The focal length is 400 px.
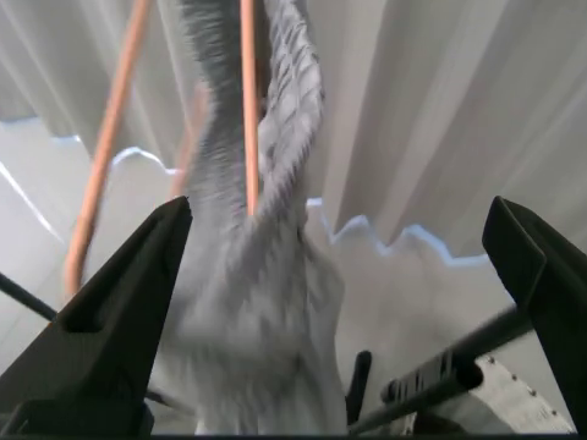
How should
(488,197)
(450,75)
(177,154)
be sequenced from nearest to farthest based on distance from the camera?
(450,75)
(488,197)
(177,154)

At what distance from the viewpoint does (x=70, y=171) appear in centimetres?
130.3

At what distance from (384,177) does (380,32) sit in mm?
391

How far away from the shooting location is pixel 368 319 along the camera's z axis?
43.41 inches

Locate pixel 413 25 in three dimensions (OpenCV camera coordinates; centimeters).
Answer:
(21.6, -34.9, 69.0)

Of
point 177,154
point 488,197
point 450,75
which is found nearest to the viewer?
point 450,75

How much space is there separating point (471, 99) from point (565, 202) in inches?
15.36

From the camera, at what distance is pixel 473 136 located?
2.775ft

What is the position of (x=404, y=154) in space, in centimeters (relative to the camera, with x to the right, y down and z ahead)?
(26.5, -15.7, 93.1)

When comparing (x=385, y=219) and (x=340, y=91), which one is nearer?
(x=340, y=91)

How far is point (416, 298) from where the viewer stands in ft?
3.75

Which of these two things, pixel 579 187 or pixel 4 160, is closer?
pixel 579 187

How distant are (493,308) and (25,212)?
4.750ft

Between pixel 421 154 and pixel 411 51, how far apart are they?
0.25 m

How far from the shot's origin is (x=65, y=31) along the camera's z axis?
0.99 metres

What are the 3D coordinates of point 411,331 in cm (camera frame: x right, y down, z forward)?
(33.2, 31.4, 108.9)

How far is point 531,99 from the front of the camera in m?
0.74

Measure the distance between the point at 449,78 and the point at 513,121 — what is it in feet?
0.57

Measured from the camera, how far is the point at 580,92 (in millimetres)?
705

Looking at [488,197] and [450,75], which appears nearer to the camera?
[450,75]

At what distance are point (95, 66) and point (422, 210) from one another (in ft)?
3.22

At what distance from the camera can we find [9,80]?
1247mm

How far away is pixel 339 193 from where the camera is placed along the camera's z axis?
3.481ft
